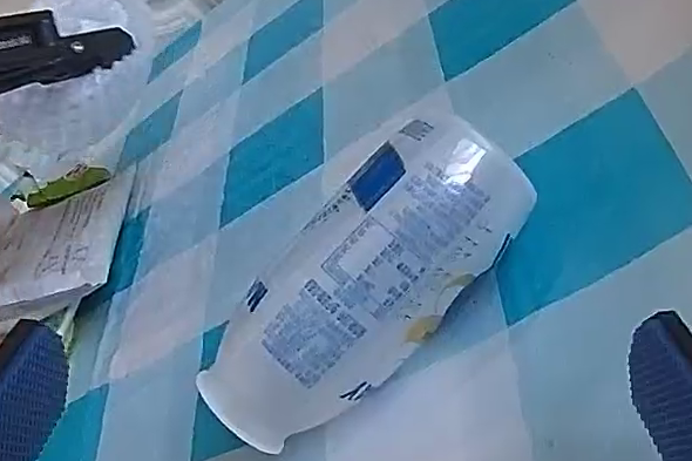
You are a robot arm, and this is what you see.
the fallen plastic bottle at (365, 276) depth value: 16 centimeters.
the fallen plastic bottle at (365, 276)_width: 4 centimeters.
